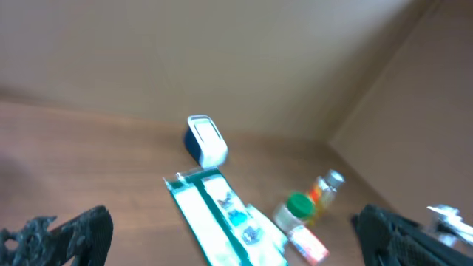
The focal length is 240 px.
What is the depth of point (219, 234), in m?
0.482
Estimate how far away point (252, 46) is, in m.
0.713
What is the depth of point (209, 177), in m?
0.570
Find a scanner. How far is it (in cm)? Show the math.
Location: (205, 140)
Edge pixels: (187, 150), (220, 132)
Size in the image = sqrt((220 - 187)^2 + (150 - 132)^2) = 38 px
Real size: about 10.2 cm
Distance = focal length * real size / size in the image = 240 * 10.2 / 38 = 64.4 cm
